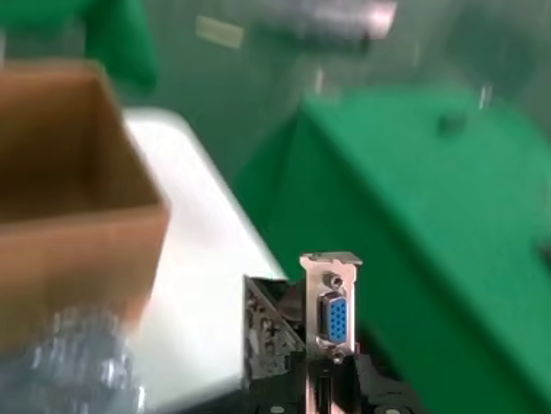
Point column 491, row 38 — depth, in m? 4.379
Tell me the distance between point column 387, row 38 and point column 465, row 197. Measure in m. 2.822
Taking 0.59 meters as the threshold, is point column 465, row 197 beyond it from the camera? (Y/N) Y
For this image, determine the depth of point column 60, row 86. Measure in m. 0.624
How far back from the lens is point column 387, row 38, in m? 3.614
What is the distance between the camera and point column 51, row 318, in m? 0.535
